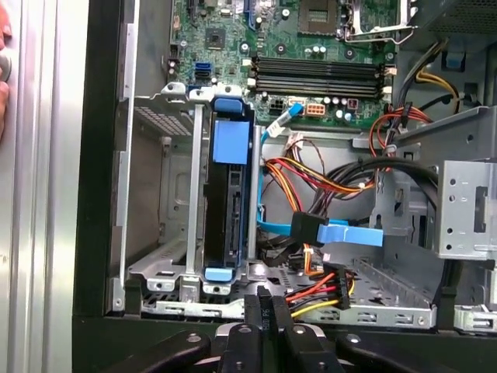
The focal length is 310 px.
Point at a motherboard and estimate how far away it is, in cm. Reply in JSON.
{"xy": [282, 50], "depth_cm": 33.4}
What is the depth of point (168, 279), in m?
0.194
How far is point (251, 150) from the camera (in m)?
0.203
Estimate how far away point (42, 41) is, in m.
0.352
